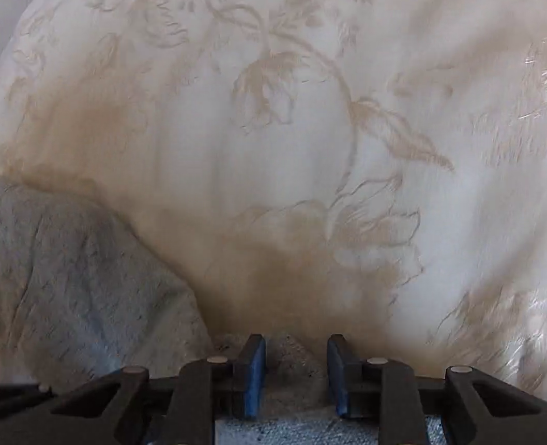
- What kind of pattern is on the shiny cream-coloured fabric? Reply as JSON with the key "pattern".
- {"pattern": "floral"}
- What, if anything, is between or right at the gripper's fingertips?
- Grey cloth
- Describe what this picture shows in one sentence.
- A black gripper with blue fingertips is positioned at a grey cloth lying beside a shiny cream fabric with a flower and leaf design.
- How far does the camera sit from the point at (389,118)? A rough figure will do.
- The camera is 17 cm from the point at (389,118).
